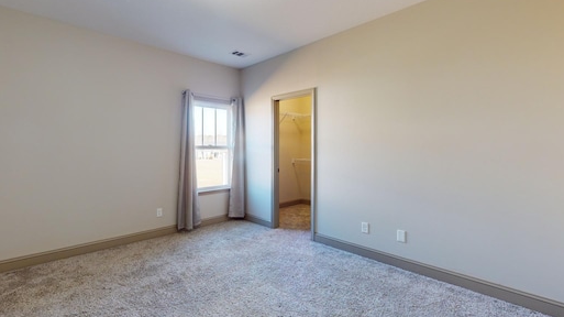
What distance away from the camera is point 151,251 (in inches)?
137

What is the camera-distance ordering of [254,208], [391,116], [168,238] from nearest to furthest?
[391,116] → [168,238] → [254,208]

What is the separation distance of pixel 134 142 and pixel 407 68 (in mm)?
3457

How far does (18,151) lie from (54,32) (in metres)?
1.37

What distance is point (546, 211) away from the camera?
7.89 ft

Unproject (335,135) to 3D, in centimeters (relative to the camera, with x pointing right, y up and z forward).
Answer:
(68, 30, 375)

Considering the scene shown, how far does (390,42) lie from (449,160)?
4.52ft

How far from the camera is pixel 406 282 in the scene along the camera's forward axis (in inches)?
113

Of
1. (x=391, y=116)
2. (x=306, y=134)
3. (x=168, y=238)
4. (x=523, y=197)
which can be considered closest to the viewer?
(x=523, y=197)

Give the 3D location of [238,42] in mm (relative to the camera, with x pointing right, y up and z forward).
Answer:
(-604, 1572, 3795)

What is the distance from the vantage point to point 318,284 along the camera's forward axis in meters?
2.77

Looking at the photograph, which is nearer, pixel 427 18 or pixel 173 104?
pixel 427 18

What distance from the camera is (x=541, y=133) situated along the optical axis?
239 cm

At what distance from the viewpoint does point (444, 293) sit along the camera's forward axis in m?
2.69

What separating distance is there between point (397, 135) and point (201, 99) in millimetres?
2936

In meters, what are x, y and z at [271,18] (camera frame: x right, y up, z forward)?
(-0.13, 1.56, 3.13)

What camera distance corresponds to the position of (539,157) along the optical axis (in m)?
2.41

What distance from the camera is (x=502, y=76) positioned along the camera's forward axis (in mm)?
2536

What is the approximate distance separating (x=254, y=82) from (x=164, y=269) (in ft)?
10.3

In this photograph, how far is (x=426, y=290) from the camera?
2.74m

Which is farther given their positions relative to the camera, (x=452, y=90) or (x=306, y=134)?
(x=306, y=134)

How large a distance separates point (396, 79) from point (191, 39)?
2554 mm

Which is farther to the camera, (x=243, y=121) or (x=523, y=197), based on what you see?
(x=243, y=121)
